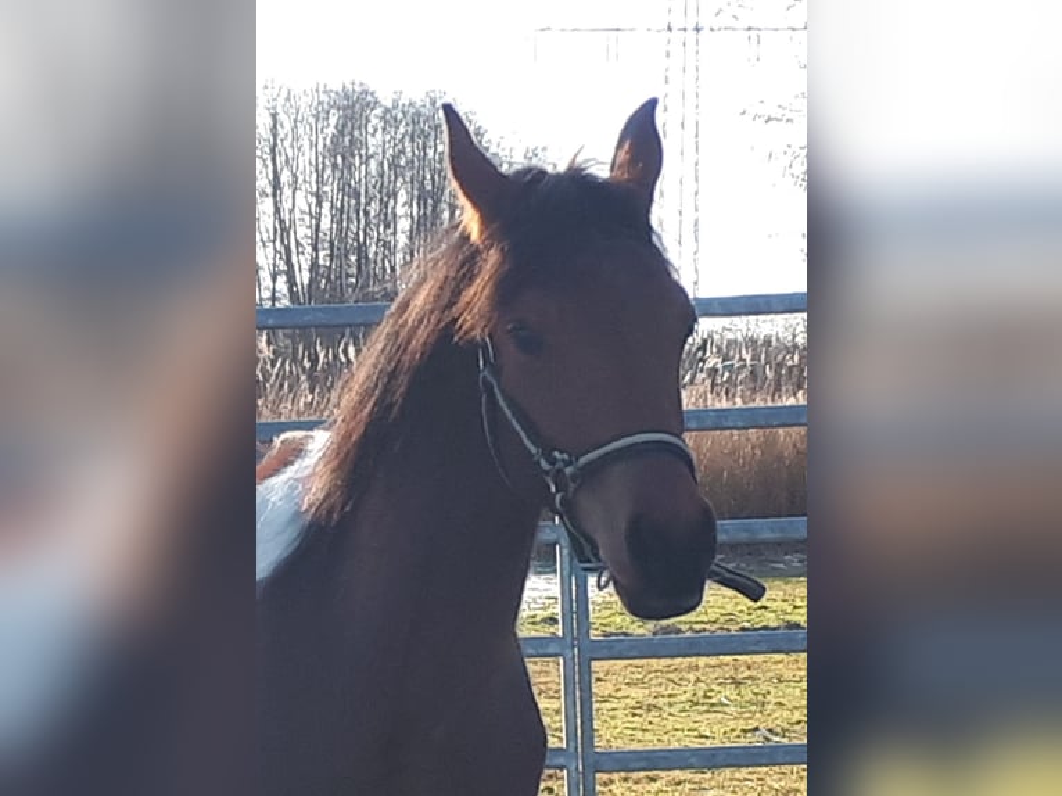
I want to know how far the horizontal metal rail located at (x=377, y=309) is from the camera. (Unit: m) 4.57 m
